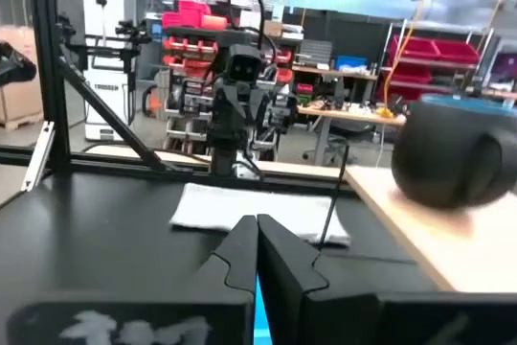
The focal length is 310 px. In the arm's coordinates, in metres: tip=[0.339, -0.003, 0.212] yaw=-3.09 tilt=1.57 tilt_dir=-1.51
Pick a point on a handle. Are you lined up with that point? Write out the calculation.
Handle: pixel (479, 195)
Going straight down, the gripper lands: below the image
Gap right in the image: about 0.224 m
Gap up in the image: about 0.158 m
Image right, in the arm's axes = (cos(yaw), sin(yaw)) = (cos(-3.09), sin(-3.09)) = (-0.999, -0.052)
Image up, in the arm's axes = (-sin(yaw), cos(yaw)) = (0.052, -0.999)
Move = gap right * image right + gap up * image up = 0.224 * (-0.999, -0.052) + 0.158 * (0.052, -0.999) = (-0.216, -0.169) m
New position = tip + move = (0.339, -0.003) + (-0.216, -0.169) = (0.123, -0.172) m
Length of the move = sqrt((-0.216)^2 + (-0.169)^2) = 0.274 m
Lined up (within 0.02 m)? 0.274 >= 0.02, so no
